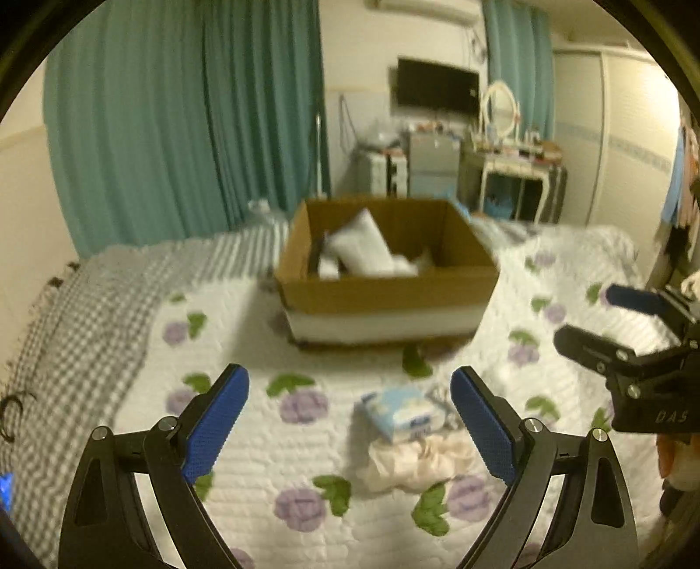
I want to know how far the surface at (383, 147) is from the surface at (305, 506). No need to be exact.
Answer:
Estimated: 186 cm.
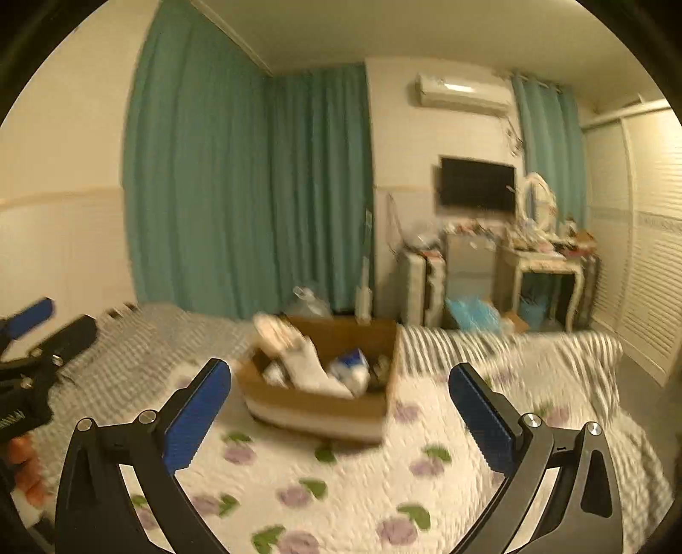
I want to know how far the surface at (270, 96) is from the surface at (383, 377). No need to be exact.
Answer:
Estimated: 254 cm.
